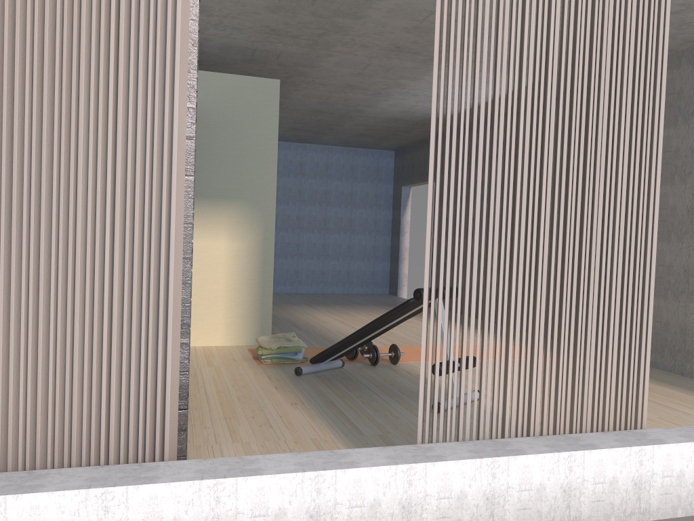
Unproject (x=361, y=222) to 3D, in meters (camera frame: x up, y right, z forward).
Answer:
(0.73, 0.28, 11.48)

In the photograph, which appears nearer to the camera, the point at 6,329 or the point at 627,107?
the point at 6,329

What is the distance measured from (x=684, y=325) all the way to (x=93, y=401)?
15.7 ft

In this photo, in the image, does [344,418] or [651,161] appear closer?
[651,161]

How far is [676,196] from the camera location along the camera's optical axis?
516cm

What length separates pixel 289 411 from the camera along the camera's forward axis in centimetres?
360

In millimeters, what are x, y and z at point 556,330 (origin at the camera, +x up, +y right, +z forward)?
(-290, 877, 2512)

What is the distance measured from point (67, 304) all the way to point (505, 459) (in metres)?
1.64

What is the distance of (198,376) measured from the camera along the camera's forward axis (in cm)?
437

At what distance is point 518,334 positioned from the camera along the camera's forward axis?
246 cm

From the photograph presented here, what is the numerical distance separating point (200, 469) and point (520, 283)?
141 cm

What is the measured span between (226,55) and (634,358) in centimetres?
467

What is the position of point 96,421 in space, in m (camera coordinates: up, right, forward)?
(-0.54, -0.84, 2.01)

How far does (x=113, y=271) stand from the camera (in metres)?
2.03

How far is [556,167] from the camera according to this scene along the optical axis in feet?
8.16

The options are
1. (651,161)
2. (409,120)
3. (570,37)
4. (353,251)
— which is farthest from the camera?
(353,251)

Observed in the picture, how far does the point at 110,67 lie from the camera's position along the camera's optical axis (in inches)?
77.5

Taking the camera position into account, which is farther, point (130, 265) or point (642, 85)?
point (642, 85)

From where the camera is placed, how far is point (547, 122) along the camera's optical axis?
2.45 metres

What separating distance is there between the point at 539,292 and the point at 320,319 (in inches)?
210

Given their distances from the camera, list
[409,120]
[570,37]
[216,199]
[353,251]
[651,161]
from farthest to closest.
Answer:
[353,251]
[409,120]
[216,199]
[651,161]
[570,37]

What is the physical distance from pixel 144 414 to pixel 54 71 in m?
1.17

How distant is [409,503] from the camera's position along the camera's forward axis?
212 cm
